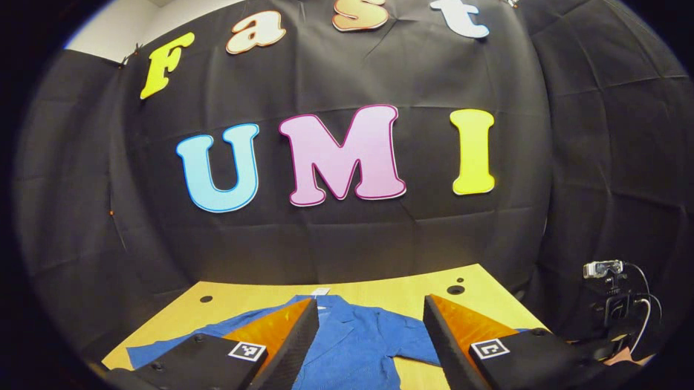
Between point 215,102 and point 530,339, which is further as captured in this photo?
point 215,102

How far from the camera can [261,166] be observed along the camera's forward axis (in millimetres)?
719

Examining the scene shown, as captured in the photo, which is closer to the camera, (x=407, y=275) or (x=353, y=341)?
(x=353, y=341)

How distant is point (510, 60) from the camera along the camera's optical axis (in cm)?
56.8

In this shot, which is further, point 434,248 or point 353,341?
point 434,248

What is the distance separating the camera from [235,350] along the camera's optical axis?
6.6 cm

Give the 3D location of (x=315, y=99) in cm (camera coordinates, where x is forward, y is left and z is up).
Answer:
(66.6, 10.0, 33.0)

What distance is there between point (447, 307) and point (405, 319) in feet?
1.497

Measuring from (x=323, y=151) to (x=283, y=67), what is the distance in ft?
1.193

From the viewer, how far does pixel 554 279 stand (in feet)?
1.972

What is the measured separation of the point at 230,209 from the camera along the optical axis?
0.747m

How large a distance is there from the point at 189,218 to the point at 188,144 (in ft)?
1.041

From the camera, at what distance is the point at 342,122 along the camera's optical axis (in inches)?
26.39

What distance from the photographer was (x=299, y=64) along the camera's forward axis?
64.9 centimetres

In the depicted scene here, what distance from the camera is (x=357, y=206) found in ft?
2.334

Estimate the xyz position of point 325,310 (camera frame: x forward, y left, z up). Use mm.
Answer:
(582, 64, -357)

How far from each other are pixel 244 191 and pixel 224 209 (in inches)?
4.50
